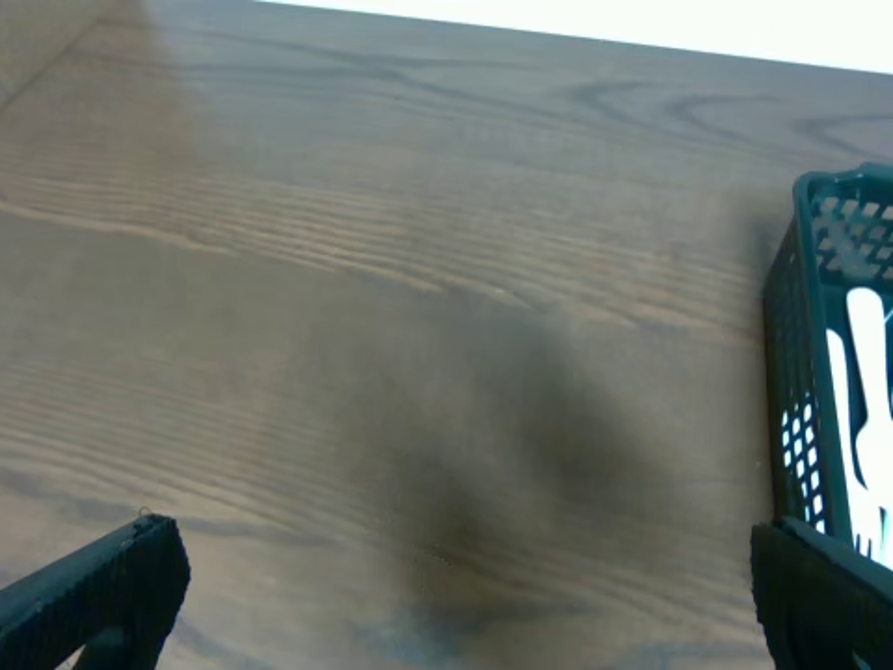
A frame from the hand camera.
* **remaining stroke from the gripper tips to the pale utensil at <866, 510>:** 18 cm
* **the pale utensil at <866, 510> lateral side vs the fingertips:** right
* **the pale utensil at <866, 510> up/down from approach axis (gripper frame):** 16 cm down
